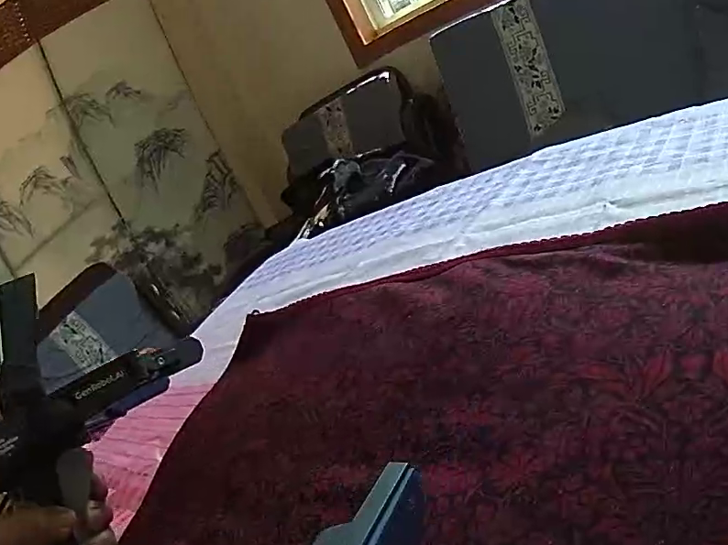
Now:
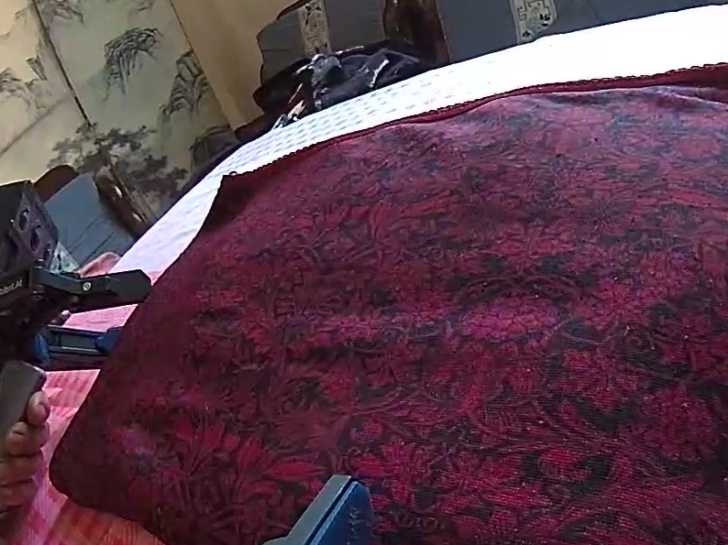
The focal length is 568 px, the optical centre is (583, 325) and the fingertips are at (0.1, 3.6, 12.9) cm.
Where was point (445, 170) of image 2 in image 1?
[417, 339]
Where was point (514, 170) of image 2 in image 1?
[466, 344]
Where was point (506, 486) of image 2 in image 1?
out of view
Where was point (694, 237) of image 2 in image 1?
[586, 411]
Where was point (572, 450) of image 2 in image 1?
out of view
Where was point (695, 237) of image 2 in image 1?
[587, 411]
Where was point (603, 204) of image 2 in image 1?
[527, 380]
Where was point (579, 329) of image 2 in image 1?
[490, 488]
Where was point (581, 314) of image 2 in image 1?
[494, 476]
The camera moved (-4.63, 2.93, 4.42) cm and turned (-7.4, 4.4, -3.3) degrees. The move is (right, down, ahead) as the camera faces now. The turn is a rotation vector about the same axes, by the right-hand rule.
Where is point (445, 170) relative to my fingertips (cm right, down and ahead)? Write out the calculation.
Match in image 1: (417, 339)
Lens distortion: too large to triangulate
Depth ≈ 21.9 cm
Right of the camera ≈ -5.6 cm
Down from the camera ≈ -6.3 cm
From the fingertips = (right, down, depth) - fingertips = (-5.6, -6.3, 21.9) - (0.1, 3.6, 12.9) = (-5.7, -9.9, 9.0) cm
Would closing now pinch that exact spot? no
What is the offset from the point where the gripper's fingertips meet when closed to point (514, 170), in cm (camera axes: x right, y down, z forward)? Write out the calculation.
Match in image 1: (466, 344)
Lens distortion: small
Corrected for the turn = (466, 344) rotated by (7.4, -4.4, 3.3) degrees = (420, 262)
Shift in x = 420 - 514 = -94 px
Pixels from centre = 420 - 583 = -163 px
Depth = (focal length × move right - pixels from centre × move ahead) / shift = (568 × (-4.63) - (-163) × 4.42) / (-94) = (-2629.84 - (-720.46)) / (-94) = -1909.38 / (-94) = 20.3 cm
Right of the camera ≈ -2.5 cm
Down from the camera ≈ -5.7 cm
From the fingertips = (right, down, depth) - fingertips = (-2.5, -5.7, 20.3) - (0.1, 3.6, 12.9) = (-2.6, -9.3, 7.4) cm
Would closing now pinch that exact spot? no
